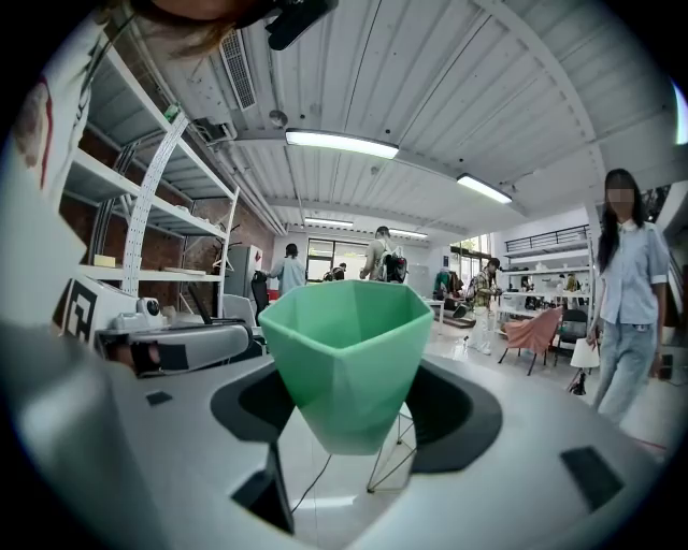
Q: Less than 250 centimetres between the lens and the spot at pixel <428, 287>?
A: No.
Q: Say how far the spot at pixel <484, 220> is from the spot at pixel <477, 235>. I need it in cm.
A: Just about 77.3 centimetres.
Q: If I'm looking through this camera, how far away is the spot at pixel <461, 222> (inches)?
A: It's about 153.4 inches away.
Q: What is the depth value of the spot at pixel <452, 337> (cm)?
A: Estimated at 308.2 centimetres.
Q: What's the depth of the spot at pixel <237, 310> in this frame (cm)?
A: 146.0 centimetres.
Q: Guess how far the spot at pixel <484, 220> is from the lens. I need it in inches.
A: That's 136.8 inches.
